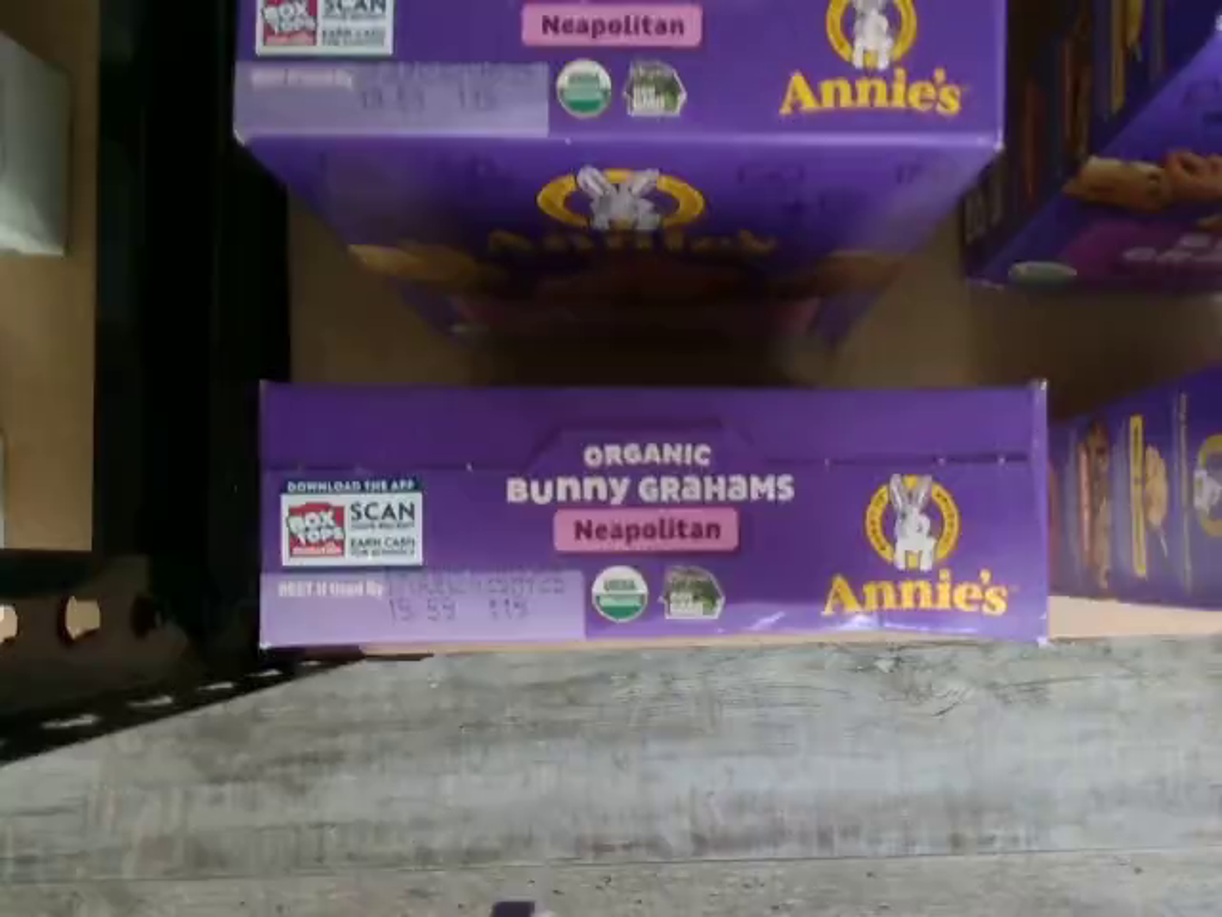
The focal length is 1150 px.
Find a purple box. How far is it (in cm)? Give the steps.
Location: (434, 516)
Opposite edges: (262, 516), (1047, 516)
Size in the image = 1047 - 262 = 785 px
Physical size ≈ 13.5 cm
Depth = focal length · physical size / size in the image = 1150 · 13.5 / 785 = 19.8 cm
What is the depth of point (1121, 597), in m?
0.262
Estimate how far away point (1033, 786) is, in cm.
45.4
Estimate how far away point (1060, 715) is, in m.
0.456
